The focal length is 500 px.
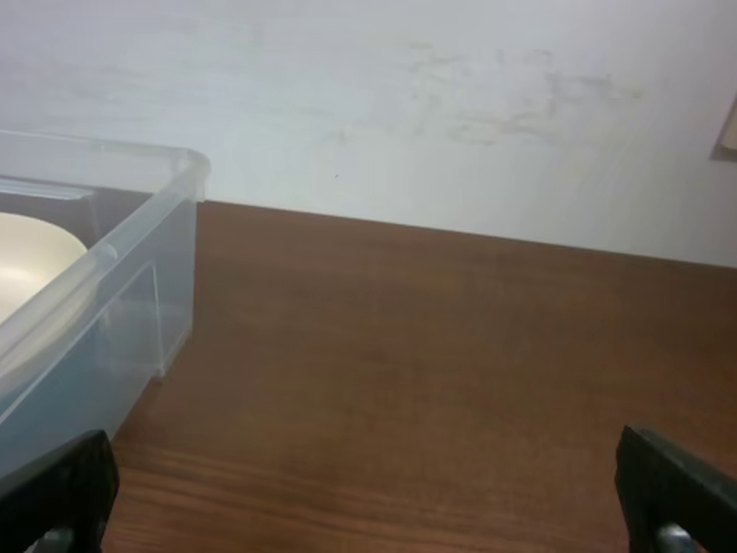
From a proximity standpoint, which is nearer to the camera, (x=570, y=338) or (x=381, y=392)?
(x=381, y=392)

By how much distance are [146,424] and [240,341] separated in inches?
3.93

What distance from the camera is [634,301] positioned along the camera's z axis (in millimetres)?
516

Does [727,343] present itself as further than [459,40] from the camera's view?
No

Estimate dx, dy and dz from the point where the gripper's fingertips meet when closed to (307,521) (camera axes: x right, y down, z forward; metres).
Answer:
(-0.030, 0.097, 0.171)

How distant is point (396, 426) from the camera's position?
333 millimetres

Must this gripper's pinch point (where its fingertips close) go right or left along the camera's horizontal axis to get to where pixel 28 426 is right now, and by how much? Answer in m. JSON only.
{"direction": "left", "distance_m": 0.136}

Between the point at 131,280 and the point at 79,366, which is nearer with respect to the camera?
the point at 79,366

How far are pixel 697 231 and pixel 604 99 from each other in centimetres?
20.6

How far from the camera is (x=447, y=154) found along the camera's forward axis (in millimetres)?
588

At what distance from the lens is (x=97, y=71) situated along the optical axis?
1.888ft

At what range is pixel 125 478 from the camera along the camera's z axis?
10.83 inches

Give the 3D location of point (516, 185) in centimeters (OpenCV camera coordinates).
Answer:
(17.6, -10.9, 59.8)

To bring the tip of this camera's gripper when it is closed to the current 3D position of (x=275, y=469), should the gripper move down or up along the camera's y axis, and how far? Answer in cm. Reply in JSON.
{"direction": "down", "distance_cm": 7.9}

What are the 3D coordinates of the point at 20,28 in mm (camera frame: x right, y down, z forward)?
(-404, -288, 560)

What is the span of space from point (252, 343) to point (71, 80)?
437 mm

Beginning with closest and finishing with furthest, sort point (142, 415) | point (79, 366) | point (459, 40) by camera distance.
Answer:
point (79, 366)
point (142, 415)
point (459, 40)

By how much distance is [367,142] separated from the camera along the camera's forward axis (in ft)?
1.932

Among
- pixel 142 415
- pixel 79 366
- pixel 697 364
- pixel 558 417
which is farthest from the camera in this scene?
pixel 697 364

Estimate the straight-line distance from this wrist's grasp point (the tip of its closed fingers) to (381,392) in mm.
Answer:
269

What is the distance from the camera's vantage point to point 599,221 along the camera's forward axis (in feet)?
2.003

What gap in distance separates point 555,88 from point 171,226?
44.2cm

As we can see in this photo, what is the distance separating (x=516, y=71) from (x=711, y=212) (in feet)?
0.950

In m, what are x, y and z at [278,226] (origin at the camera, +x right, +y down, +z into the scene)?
(-0.106, -0.059, 0.586)

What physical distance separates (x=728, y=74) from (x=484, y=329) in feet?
1.250

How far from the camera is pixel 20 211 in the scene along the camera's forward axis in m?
0.366

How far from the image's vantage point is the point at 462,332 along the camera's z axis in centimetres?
43.5
